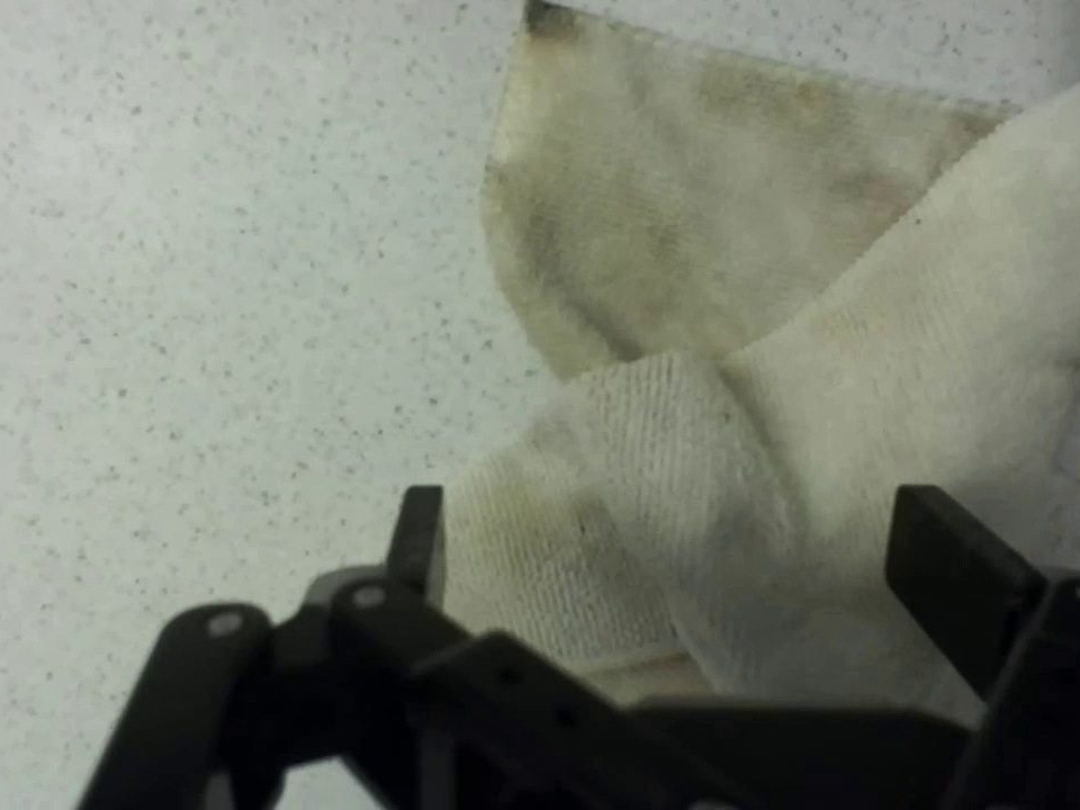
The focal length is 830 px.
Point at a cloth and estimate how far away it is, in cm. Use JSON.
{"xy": [807, 257], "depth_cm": 20.2}
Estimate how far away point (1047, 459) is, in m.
0.180
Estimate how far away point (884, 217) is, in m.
0.199
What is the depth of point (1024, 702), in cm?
8.6
